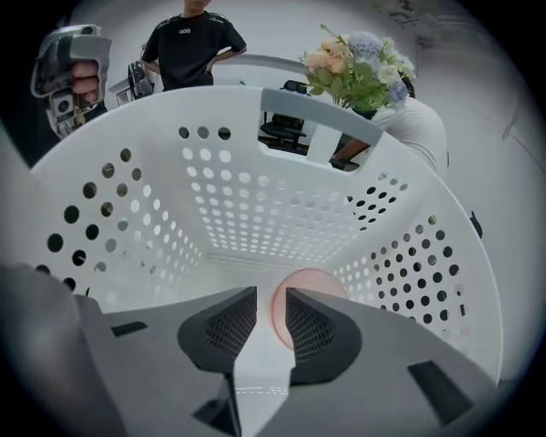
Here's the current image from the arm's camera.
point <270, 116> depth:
182cm
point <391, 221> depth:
10cm
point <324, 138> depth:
30cm
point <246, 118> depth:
6cm
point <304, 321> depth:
7cm
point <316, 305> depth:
7cm
